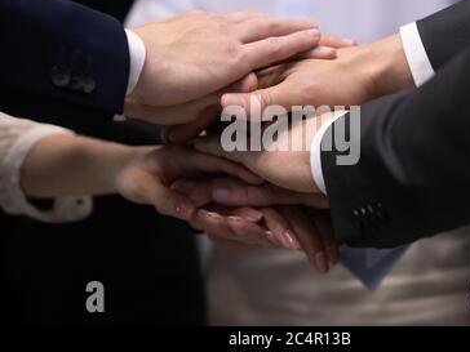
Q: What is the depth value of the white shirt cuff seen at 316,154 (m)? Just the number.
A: 1.30
